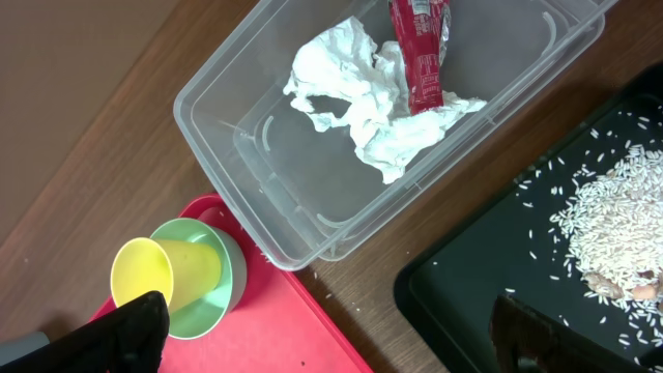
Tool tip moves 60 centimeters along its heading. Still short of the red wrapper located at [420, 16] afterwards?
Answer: no
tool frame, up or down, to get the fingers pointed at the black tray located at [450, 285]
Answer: down
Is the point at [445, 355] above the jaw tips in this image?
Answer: no
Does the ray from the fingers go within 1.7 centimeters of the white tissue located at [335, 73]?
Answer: no
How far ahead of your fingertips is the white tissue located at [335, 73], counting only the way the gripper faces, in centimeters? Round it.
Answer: approximately 23 centimeters
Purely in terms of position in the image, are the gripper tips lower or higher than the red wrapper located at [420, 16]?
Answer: lower
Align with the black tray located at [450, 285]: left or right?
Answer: right
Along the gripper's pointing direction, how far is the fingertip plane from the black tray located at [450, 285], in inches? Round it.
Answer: approximately 6 inches
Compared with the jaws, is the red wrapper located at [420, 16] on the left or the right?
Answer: right
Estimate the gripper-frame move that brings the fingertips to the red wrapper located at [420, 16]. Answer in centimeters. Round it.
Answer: right 8 centimeters; up 8 centimeters; forward 26 centimeters
